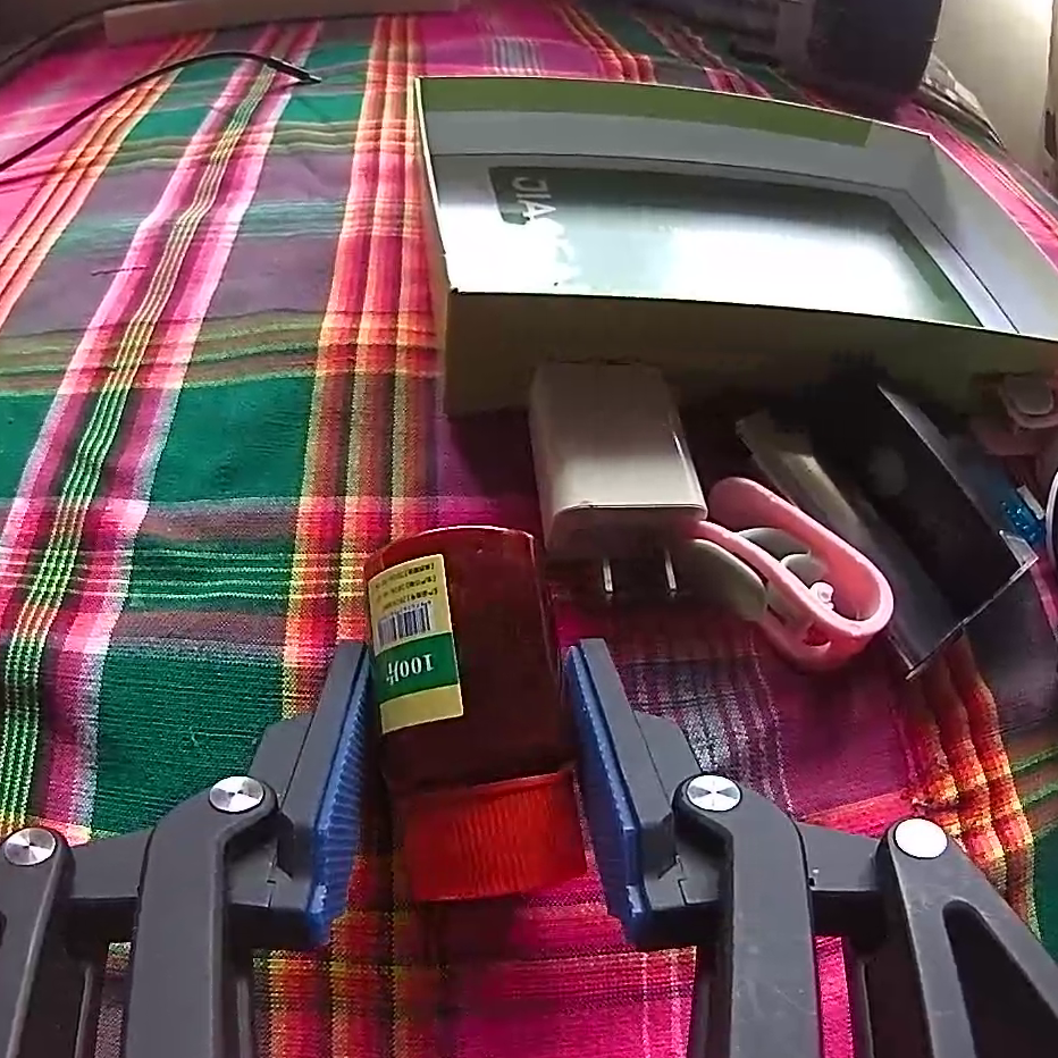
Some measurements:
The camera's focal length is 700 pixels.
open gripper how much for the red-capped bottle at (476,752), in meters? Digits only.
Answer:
0.029
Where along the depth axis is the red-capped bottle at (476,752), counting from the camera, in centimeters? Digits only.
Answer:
9.7
